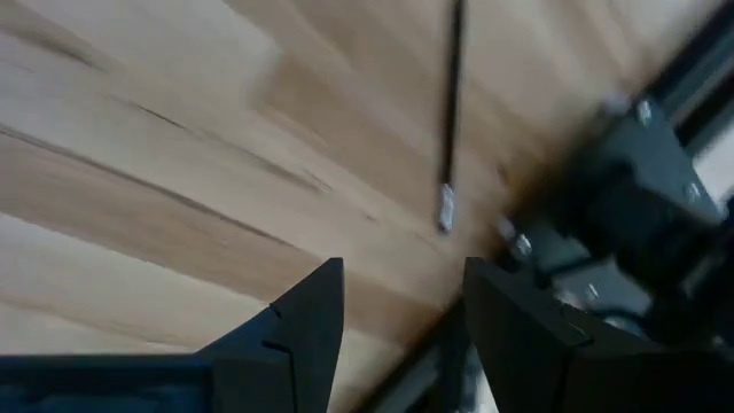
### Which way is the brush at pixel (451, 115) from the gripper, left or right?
It's right for the brush at pixel (451, 115).

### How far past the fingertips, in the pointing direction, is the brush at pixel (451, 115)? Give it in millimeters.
The brush at pixel (451, 115): 128 millimeters.

